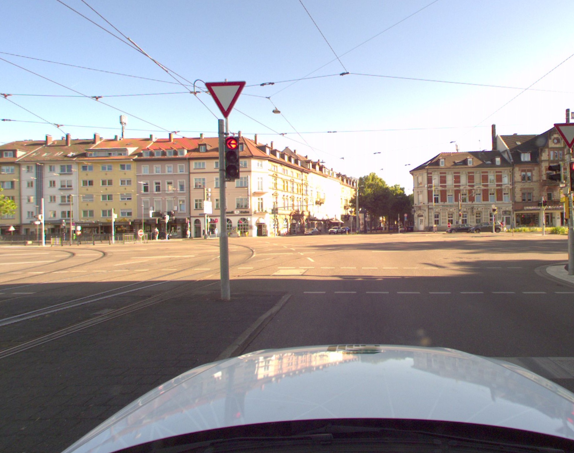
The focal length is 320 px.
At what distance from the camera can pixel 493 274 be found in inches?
326

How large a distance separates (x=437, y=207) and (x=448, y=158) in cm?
996

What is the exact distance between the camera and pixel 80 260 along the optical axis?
17.2 meters

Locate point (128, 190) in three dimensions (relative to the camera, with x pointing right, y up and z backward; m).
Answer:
(-27.66, 6.53, -65.13)

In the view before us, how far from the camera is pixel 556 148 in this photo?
48.0m

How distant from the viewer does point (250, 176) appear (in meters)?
60.3

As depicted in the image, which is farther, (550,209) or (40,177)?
(40,177)

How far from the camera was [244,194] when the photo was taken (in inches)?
2385

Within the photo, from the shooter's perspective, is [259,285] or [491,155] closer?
[259,285]

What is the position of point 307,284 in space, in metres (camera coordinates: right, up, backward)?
(0.57, -1.41, -8.09)

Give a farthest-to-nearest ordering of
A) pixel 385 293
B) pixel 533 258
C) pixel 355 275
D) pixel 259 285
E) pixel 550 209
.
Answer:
pixel 550 209 → pixel 533 258 → pixel 355 275 → pixel 259 285 → pixel 385 293

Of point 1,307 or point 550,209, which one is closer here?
point 1,307

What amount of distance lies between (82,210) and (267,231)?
33.8 meters

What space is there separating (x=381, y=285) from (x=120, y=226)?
66.4 m

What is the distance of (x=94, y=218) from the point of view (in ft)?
218

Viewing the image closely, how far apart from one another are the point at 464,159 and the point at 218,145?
59.6 m

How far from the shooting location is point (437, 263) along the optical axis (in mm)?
10865

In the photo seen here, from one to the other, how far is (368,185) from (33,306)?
64637 millimetres

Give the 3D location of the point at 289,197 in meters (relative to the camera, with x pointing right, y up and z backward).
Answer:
(1.14, 5.97, -69.13)

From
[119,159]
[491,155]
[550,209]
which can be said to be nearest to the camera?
[550,209]

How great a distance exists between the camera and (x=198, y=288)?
8.18 meters

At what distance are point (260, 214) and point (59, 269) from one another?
1856 inches

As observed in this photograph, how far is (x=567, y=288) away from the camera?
6221mm
